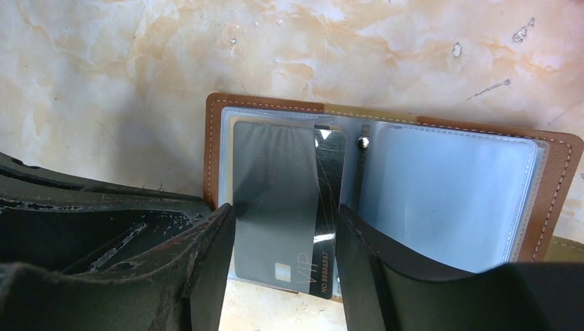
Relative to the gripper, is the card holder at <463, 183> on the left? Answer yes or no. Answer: no
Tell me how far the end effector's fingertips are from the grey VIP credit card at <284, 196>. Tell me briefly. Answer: It measures 0.008 m.
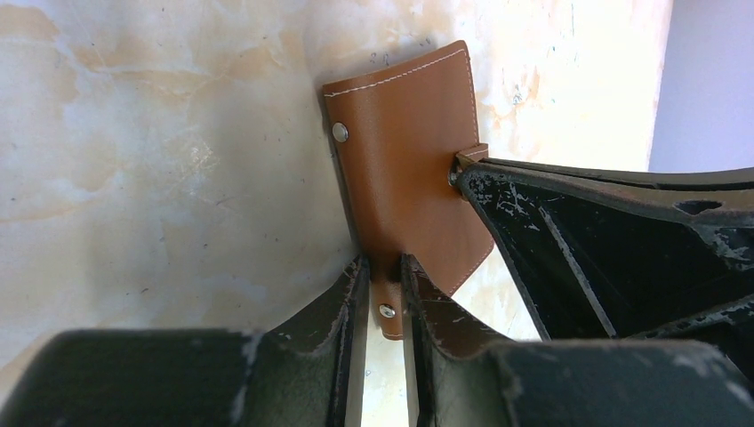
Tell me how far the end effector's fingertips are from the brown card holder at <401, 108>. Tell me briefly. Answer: It measures 0.059 m.
